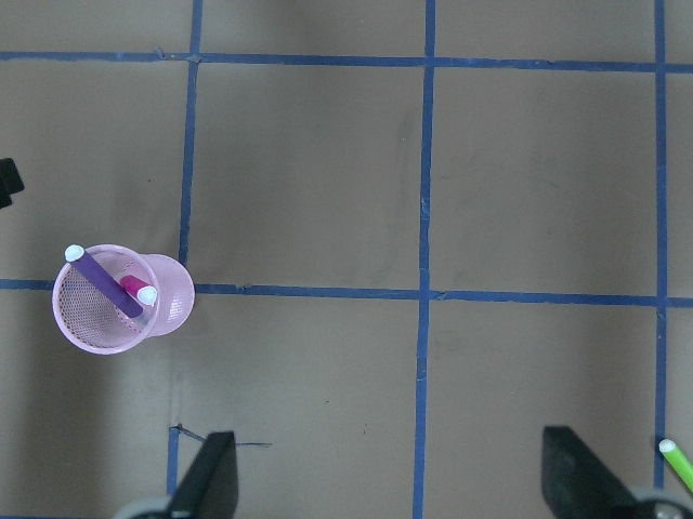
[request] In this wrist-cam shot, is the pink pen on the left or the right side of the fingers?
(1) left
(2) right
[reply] 1
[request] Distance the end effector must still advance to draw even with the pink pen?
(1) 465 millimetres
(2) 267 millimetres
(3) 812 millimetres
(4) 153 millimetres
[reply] 2
